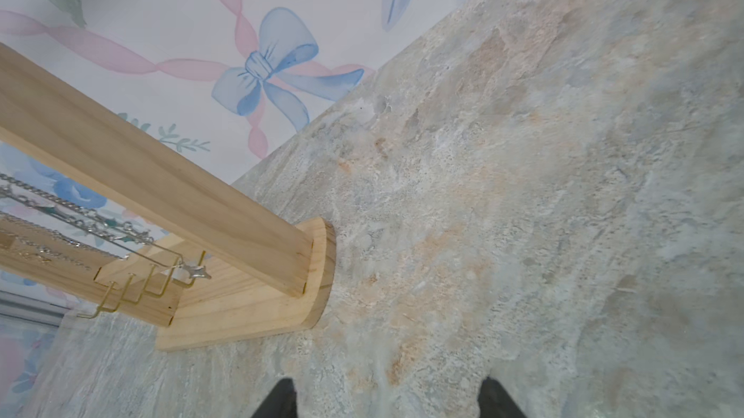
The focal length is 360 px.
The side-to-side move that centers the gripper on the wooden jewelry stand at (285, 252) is 0.083 m to the left.
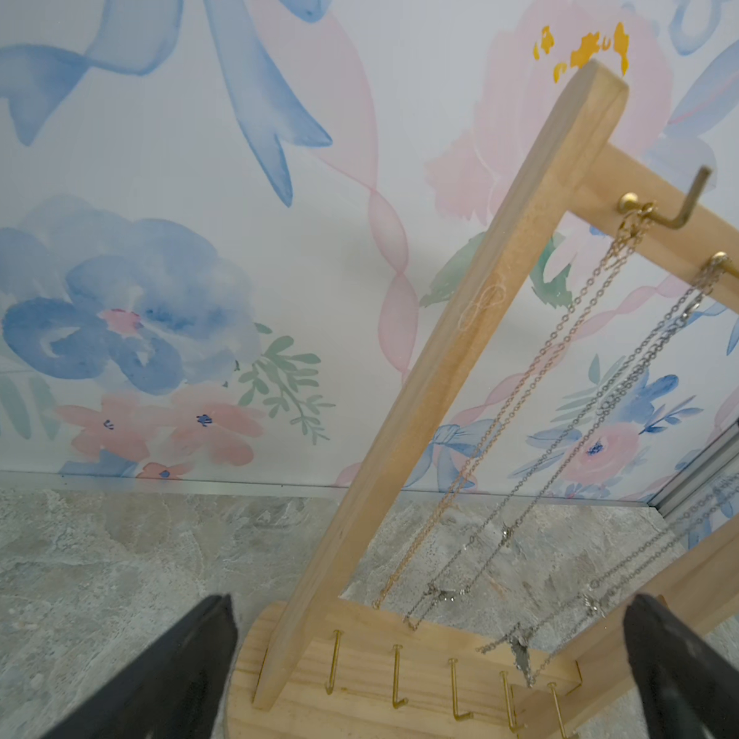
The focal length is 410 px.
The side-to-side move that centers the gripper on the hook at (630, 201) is 0.063 m to the right.
